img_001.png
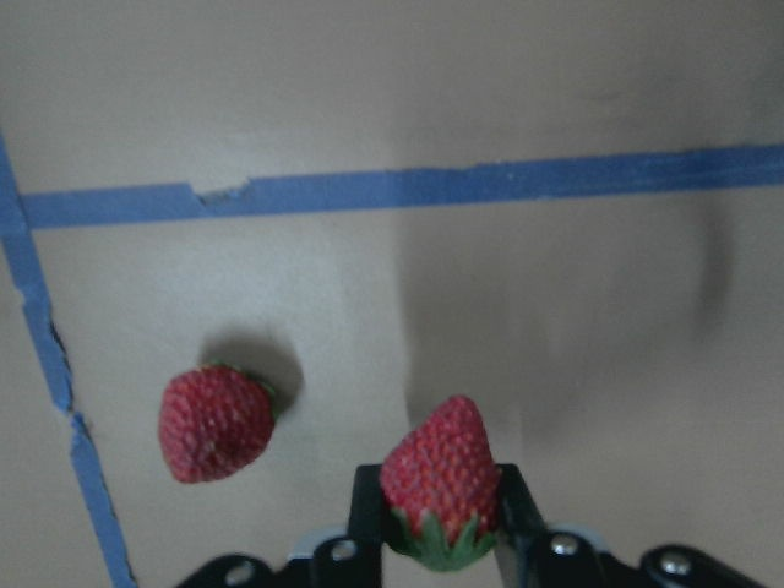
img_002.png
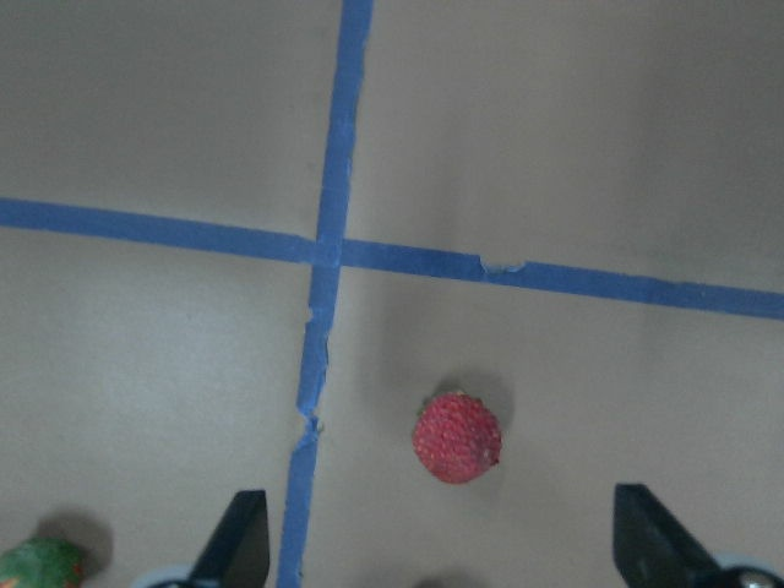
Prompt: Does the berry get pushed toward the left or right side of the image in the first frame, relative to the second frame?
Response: left

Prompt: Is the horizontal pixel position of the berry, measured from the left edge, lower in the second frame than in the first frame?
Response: no

